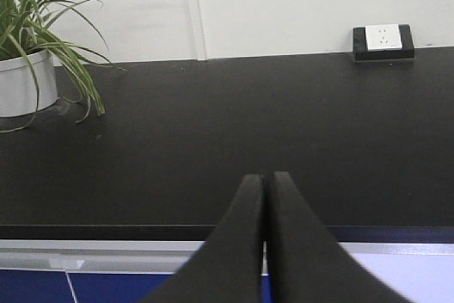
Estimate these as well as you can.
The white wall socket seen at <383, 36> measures 8.5 centimeters across.
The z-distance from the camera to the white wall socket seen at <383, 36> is 110.4 centimeters.
